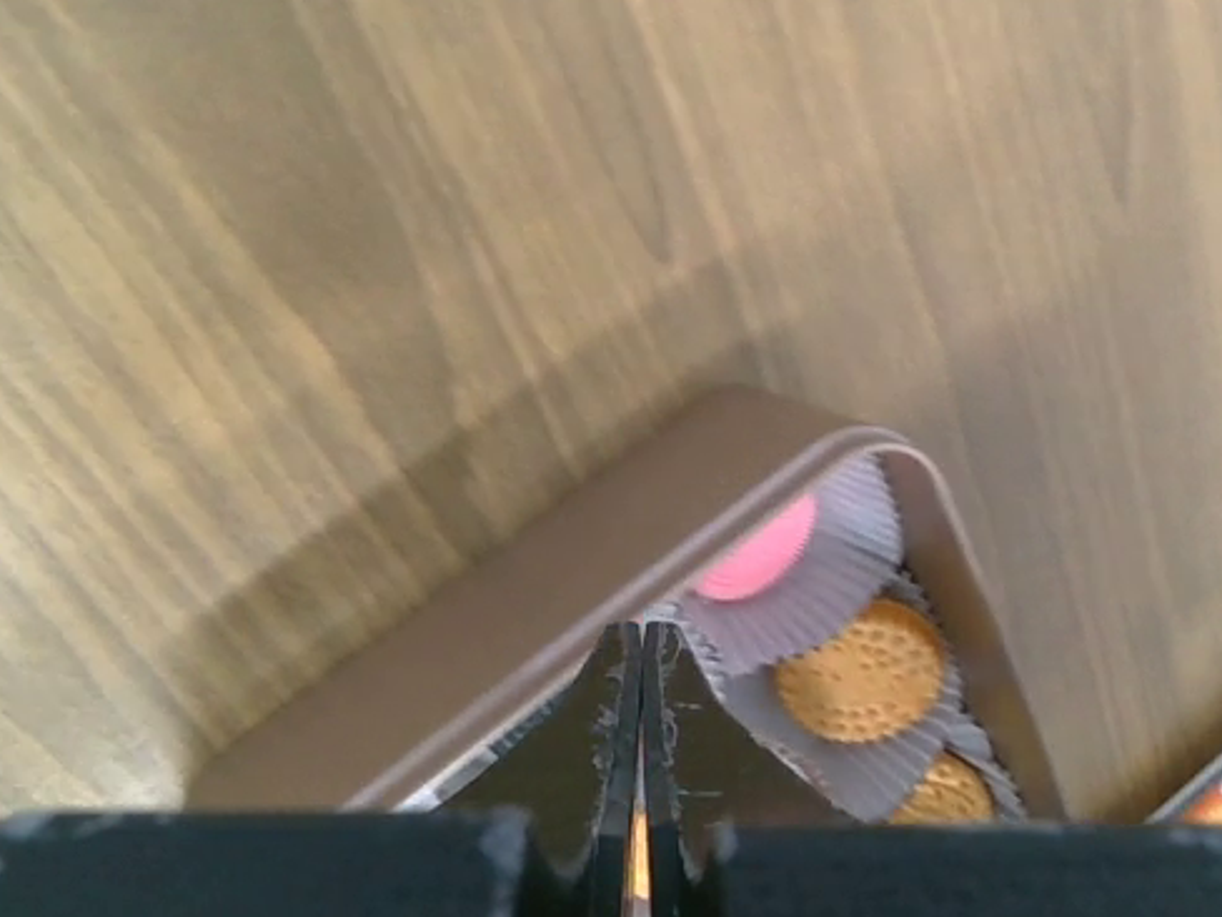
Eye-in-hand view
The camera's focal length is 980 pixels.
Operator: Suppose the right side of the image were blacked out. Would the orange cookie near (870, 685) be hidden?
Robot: yes
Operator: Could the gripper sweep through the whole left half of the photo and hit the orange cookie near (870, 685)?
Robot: no
